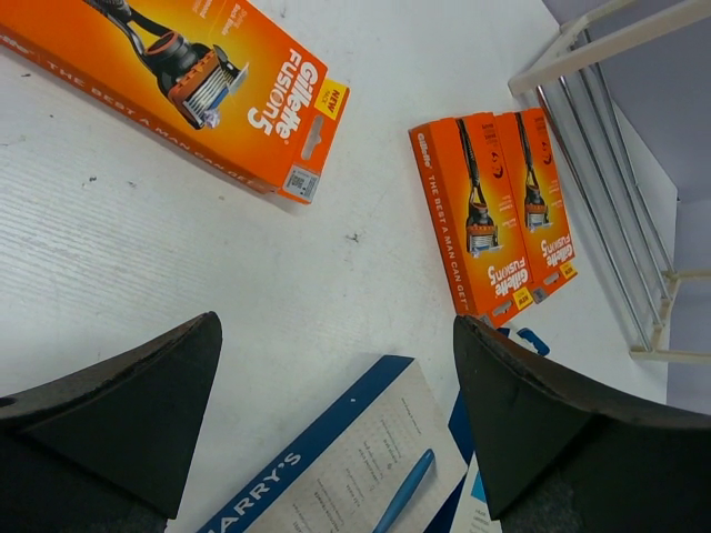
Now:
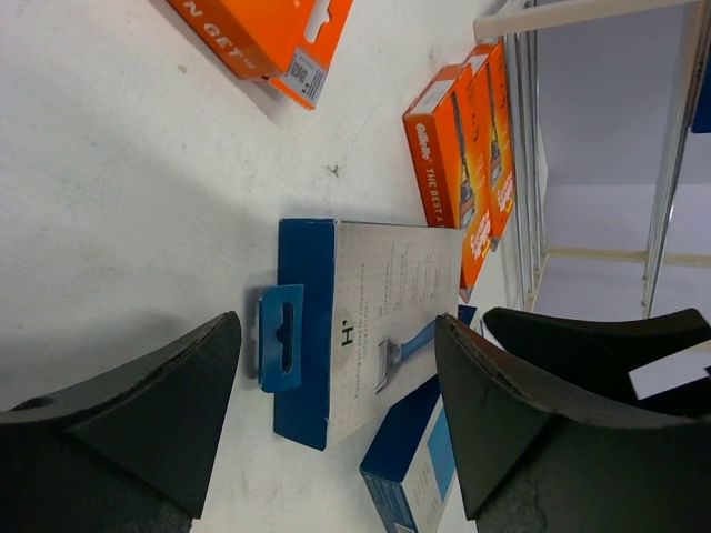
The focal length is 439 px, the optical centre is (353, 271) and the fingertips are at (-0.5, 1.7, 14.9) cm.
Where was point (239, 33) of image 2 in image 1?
[246, 173]
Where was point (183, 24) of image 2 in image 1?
[220, 173]
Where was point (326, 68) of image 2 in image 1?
[318, 174]
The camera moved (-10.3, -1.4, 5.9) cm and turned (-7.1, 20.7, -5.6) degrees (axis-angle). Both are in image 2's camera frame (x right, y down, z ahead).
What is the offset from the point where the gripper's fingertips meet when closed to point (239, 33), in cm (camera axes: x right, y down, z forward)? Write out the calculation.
Match in image 1: (246, 173)
Lens distortion: small
Without the rotation = (246, 173) rotated by (7.1, -20.7, 5.6) degrees = (59, 69)
Disparity in x = 59 - 239 = -180 px
Pixels from centre = 59 - 353 = -294 px
Depth = (focal length * move right - pixels from centre * move ahead) / disparity = (439 * (-10.3) - (-294) * 5.9) / (-180) = (-4521.7 - (-1734.6)) / (-180) = -2787.1 / (-180) = 15.5 cm
Right of the camera = (x - centre x) * depth / focal length = (239 - 353) * 15.5 / 439 = -4.0 cm
Down from the camera = (y - centre y) * depth / focal length = (33 - 271) * 15.5 / 439 = -8.4 cm
From the fingertips = (right, down, depth) - fingertips = (-4.0, -8.4, 15.5) - (-0.5, 1.7, 14.9) = (-3.5, -10.1, 0.6) cm
Between the fingers? no
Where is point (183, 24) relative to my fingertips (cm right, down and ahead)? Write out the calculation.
Match in image 1: (220, 173)
Lens distortion: small
Without the rotation = (220, 173) rotated by (7.1, -20.7, 5.6) degrees = (21, 61)
Disparity in x = 21 - 183 = -162 px
Pixels from centre = 21 - 353 = -332 px
Depth = (focal length * move right - pixels from centre * move ahead) / disparity = (439 * (-10.3) - (-332) * 5.9) / (-162) = (-4521.7 - (-1958.8)) / (-162) = -2562.9 / (-162) = 15.8 cm
Right of the camera = (x - centre x) * depth / focal length = (183 - 353) * 15.8 / 439 = -6.1 cm
Down from the camera = (y - centre y) * depth / focal length = (24 - 271) * 15.8 / 439 = -8.9 cm
From the fingertips = (right, down, depth) - fingertips = (-6.1, -8.9, 15.8) - (-0.5, 1.7, 14.9) = (-5.6, -10.6, 0.9) cm
Between the fingers? no
